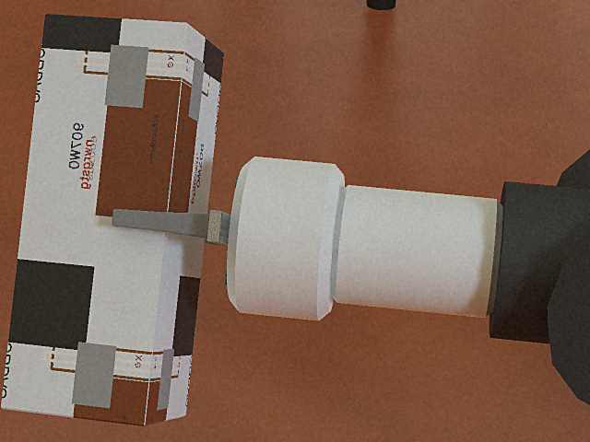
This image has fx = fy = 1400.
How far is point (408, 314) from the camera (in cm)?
86.7
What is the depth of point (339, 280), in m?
0.63
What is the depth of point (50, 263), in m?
0.63
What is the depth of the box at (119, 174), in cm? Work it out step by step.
Real span: about 18.0 cm
Opposite edges: (92, 419), (137, 19)
Span in the image = sqrt((137 - 92)^2 + (419 - 19)^2) = 403 px
Distance = focal length * real span / span in the image = 1400 * 18.0 / 403 = 62.5 cm
